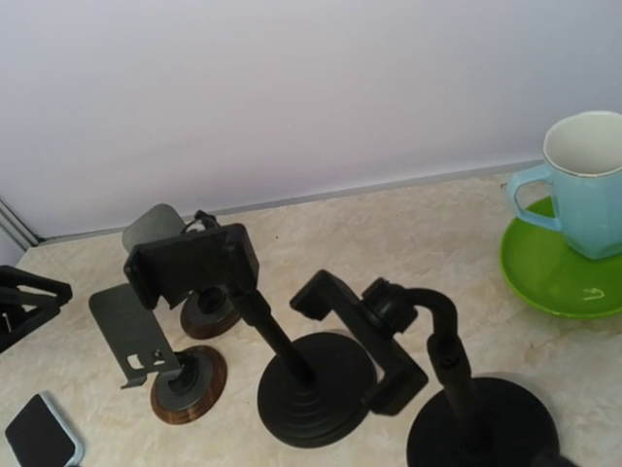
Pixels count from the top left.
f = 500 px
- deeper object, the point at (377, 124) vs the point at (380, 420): point at (377, 124)
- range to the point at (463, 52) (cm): 49
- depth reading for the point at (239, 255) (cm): 27
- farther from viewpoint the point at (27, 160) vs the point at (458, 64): point at (27, 160)
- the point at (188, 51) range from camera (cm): 57
